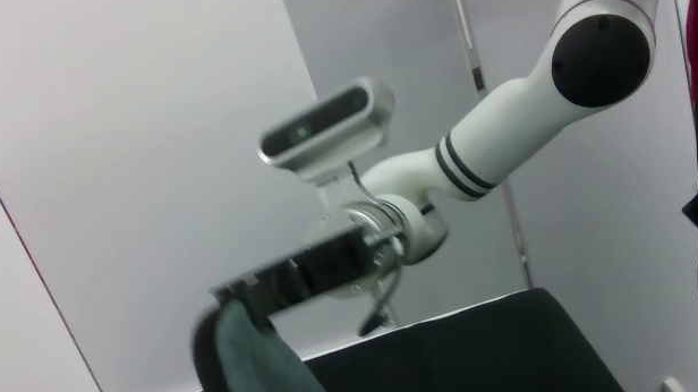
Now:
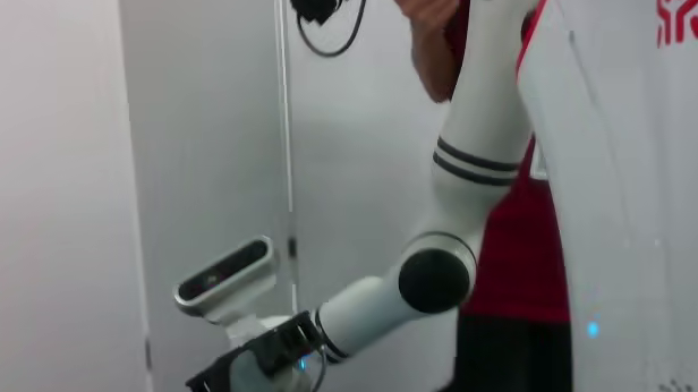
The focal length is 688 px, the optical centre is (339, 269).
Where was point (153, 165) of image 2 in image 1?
[315, 31]
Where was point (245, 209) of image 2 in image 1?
[419, 51]
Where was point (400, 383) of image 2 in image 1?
[630, 201]
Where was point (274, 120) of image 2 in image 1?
out of view
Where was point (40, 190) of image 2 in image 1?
[214, 84]
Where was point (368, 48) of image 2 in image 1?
out of view
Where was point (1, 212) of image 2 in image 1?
[185, 116]
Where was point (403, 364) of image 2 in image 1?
[631, 180]
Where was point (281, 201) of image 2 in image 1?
[457, 30]
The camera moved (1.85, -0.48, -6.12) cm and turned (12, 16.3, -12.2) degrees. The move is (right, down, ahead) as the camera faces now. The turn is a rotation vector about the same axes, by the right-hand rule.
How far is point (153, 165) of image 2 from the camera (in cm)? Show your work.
Match in image 1: (315, 31)
Lens distortion: small
Without the rotation = (315, 31) rotated by (-12, -16.3, 12.2) degrees = (155, 156)
Parallax in y = 156 - 165 = -9 px, too small to triangulate
Estimated depth ≈ 129.9 cm
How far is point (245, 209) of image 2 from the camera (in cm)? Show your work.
Match in image 1: (419, 51)
Lens distortion: small
Without the rotation = (419, 51) rotated by (-12, -16.3, 12.2) degrees = (251, 202)
Parallax in y = 202 - 209 = -7 px, too small to triangulate
Estimated depth ≈ 137.9 cm
